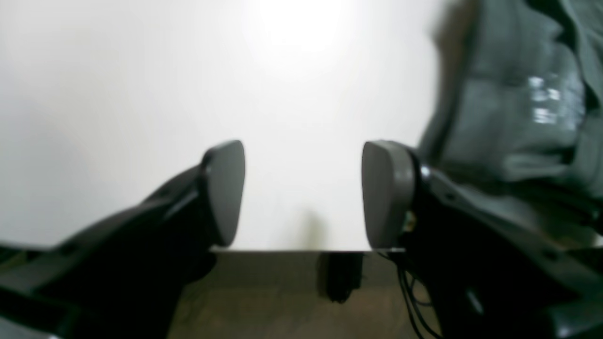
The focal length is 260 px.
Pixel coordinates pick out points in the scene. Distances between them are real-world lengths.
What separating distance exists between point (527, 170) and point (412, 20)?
0.12m

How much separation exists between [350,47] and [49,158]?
18.1 centimetres

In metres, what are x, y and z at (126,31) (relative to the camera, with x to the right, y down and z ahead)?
(-0.095, -0.075, 0.134)

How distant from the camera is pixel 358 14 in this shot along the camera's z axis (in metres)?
0.16

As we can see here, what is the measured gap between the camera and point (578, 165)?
15.6 centimetres

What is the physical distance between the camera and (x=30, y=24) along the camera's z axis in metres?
0.12

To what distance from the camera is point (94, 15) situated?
13.0 centimetres

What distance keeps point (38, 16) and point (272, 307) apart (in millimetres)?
868

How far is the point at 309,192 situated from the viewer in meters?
0.16

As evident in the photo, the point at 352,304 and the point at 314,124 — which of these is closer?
the point at 314,124

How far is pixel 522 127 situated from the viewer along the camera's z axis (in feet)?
0.50

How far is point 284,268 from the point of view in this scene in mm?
816

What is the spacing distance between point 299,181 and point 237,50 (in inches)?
3.33

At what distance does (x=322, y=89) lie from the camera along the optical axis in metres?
0.16

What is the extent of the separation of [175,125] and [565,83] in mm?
232

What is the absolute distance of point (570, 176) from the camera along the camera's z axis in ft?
0.52

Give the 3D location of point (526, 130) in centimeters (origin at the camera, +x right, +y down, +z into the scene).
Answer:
(13.2, -2.5, 15.2)

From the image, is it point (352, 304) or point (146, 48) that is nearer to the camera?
point (146, 48)

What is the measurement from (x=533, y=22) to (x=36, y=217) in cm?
30.6

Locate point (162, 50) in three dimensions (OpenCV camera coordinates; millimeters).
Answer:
(-79, -67, 139)
